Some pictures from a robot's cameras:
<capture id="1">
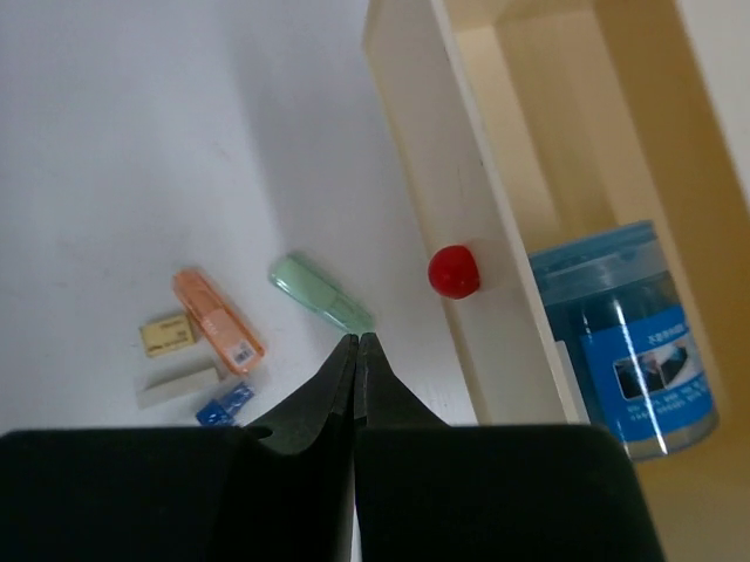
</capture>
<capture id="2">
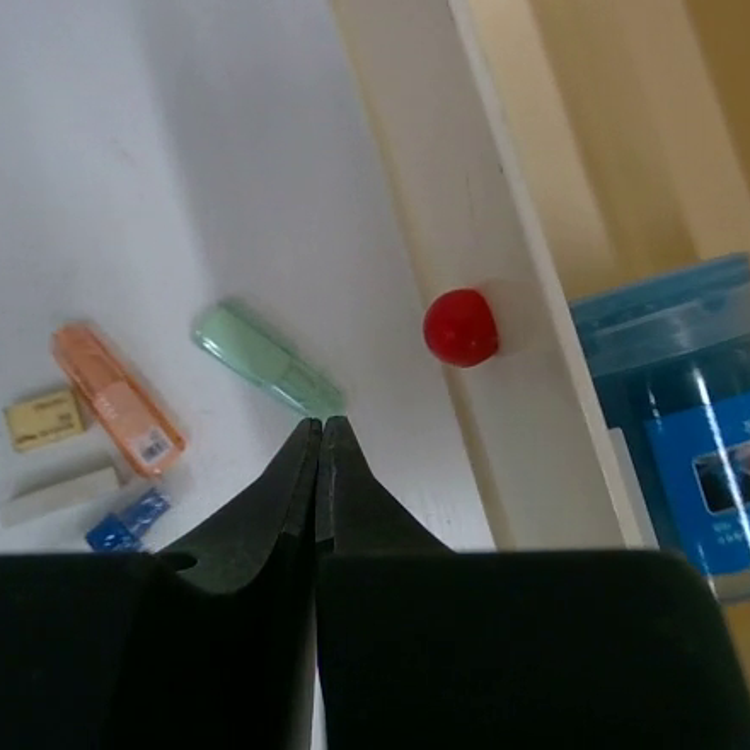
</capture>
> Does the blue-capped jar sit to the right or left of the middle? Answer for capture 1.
right
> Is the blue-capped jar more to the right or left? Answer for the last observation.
right
